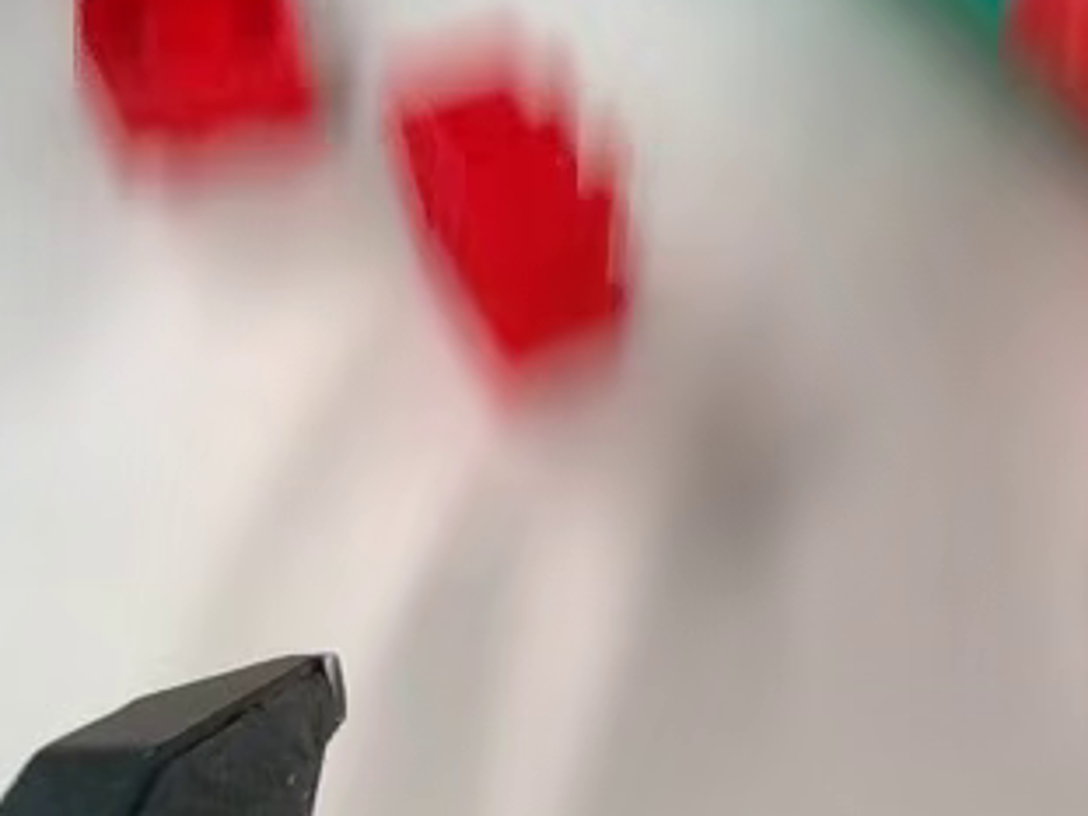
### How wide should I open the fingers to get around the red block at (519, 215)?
around 26 millimetres

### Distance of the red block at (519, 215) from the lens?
around 170 millimetres

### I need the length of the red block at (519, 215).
around 37 millimetres

